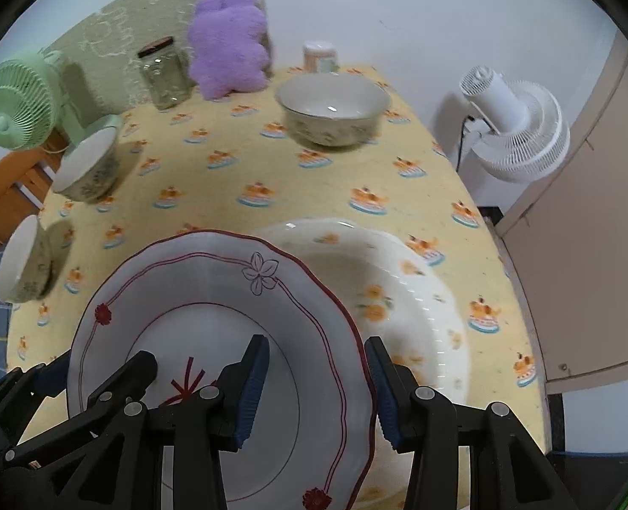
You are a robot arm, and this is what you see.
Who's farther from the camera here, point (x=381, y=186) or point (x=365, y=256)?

Out of point (x=381, y=186) and point (x=365, y=256), the one further from the camera is point (x=381, y=186).

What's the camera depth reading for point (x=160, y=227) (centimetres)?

Relative to the camera, point (x=160, y=227) sits at a depth of 25.4 cm.

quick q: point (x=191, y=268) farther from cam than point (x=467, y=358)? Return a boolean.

False

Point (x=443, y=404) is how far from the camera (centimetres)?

The distance from the camera to point (x=443, y=404) comes out to 6.5 cm.

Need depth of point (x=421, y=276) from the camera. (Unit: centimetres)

The estimated depth of point (x=421, y=276) from the camera is 18.7 cm.

